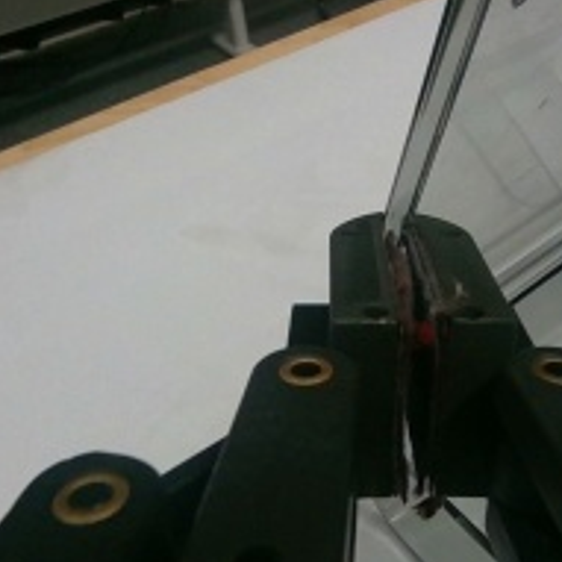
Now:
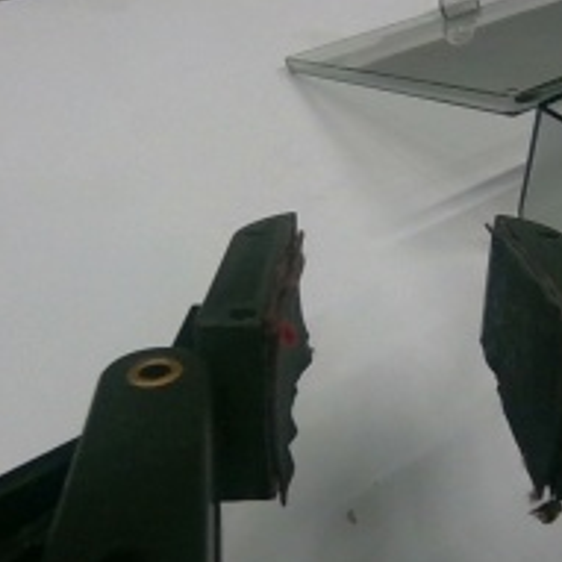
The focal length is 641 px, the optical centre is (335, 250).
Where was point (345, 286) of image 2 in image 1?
out of view
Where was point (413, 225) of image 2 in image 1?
hidden
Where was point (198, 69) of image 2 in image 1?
[90, 287]
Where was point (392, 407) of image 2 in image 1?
out of view
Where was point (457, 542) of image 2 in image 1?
out of view
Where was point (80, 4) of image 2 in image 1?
out of view
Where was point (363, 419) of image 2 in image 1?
out of view
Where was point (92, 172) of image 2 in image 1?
out of view
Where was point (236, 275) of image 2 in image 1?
on the gripper
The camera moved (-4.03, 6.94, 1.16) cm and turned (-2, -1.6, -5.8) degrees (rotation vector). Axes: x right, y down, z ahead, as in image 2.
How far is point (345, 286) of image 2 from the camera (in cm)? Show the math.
Same point in image 1: out of view, so can't triangulate
Depth ≈ 16.9 cm
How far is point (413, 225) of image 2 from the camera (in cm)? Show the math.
Same point in image 1: hidden, so can't triangulate
Depth ≈ 18.7 cm
